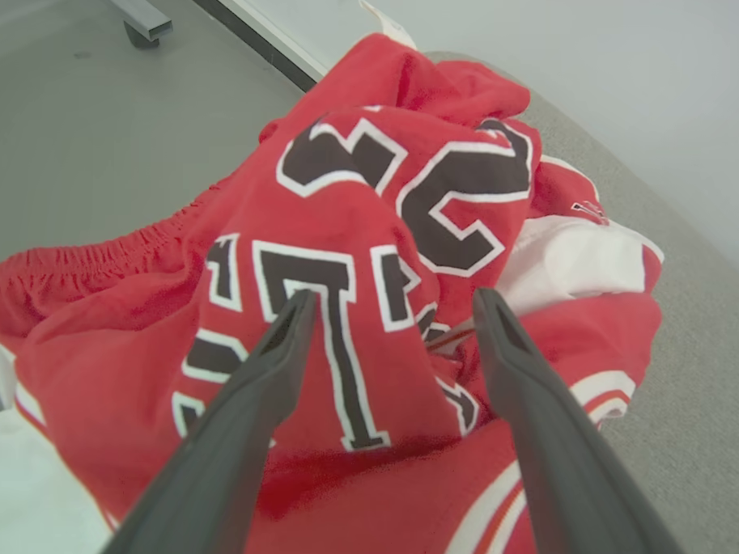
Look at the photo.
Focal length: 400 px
### From where this photo was taken, how far away is the spot at pixel (664, 218)?
1. 116.9 cm
2. 72.1 cm
3. 44.5 cm
4. 189.5 cm
3

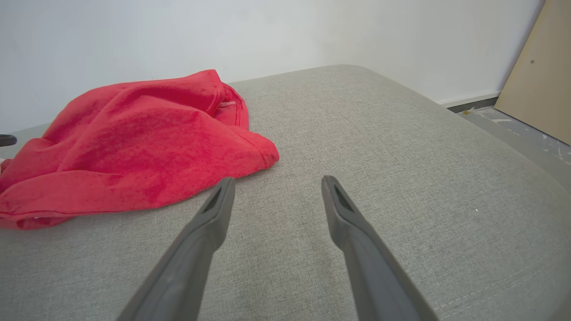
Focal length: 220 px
### From where this photo was taken, how far away is the spot at pixel (201, 30)?
1. 34.8 cm
2. 15.6 cm
3. 23.3 cm
4. 52.1 cm
4

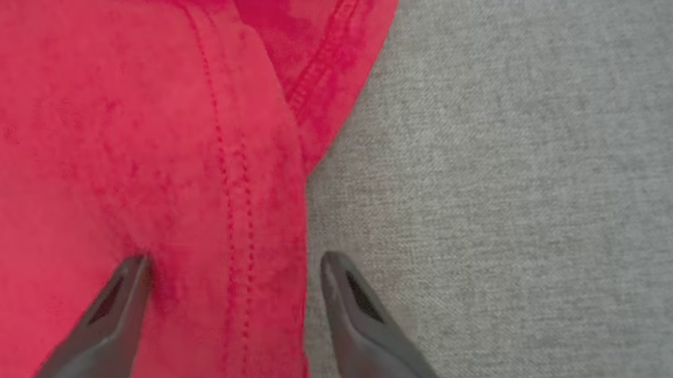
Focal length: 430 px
### From where this photo was taken, how far away is the spot at pixel (621, 295)?
1. 6.5 cm
2. 11.9 cm
2

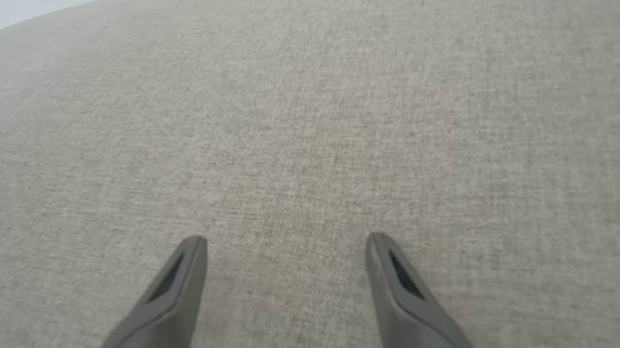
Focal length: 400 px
### From where this photo was taken, how far away is the spot at pixel (439, 4)?
1. 37.9 cm
2. 17.4 cm
2

